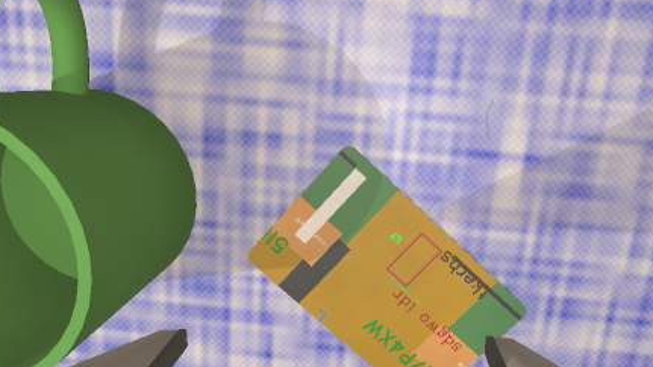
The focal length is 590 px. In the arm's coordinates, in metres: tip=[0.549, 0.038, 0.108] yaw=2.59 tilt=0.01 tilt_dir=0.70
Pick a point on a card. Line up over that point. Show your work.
Card: pixel (385, 278)
Going straight down, the gripper lands at: (352, 246)
Gap right in the picture ≈ 0.011 m
Gap up in the picture ≈ -0.011 m
Picture right, in the arm's axes = (cos(yaw), sin(yaw)) = (cos(2.59), sin(2.59)) = (-0.852, 0.524)
Picture up, in the arm's axes = (-sin(yaw), cos(yaw)) = (-0.524, -0.852)
Move = gap right · picture right + gap up · picture up = 0.011 · (-0.852, 0.524) + (-0.011) · (-0.524, -0.852) = (-0.004, 0.015) m
Target = tip + move = (0.549, 0.038) + (-0.004, 0.015) = (0.545, 0.053) m
Distance to move = √((-0.004)² + 0.015²) = 0.016 m
Lined up already (within 0.02 m)? 0.016 < 0.02, so yes
